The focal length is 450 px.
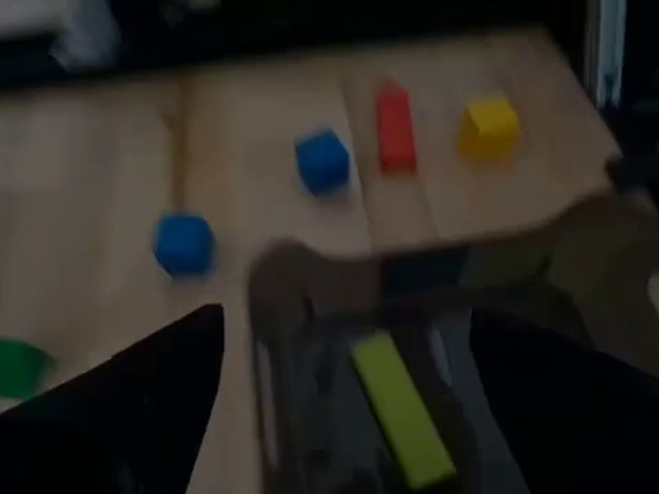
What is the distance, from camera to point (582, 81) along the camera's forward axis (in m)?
0.378

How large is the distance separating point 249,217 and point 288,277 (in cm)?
10.6

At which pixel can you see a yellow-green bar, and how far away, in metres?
[398,413], 0.226 metres

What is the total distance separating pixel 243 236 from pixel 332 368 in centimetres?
11.4

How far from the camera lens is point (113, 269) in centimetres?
30.6

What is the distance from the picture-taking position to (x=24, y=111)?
0.398 meters

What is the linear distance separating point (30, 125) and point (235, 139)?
0.634 feet

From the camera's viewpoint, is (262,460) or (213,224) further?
(213,224)

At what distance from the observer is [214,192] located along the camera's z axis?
337 mm

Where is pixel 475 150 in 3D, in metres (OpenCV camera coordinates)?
(0.108, -0.071, 0.333)

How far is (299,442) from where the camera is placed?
0.792 feet

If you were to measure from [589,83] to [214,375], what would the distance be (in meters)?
0.399

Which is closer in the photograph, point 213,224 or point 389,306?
point 389,306

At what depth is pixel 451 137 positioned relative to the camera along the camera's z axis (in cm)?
35.4

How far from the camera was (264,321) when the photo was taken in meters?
0.221

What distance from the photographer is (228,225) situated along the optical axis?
1.052 feet

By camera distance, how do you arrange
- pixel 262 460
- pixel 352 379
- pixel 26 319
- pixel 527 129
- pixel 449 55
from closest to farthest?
pixel 262 460
pixel 352 379
pixel 26 319
pixel 527 129
pixel 449 55

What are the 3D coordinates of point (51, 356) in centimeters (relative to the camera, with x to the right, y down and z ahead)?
(-17.8, 7.0, 27.4)
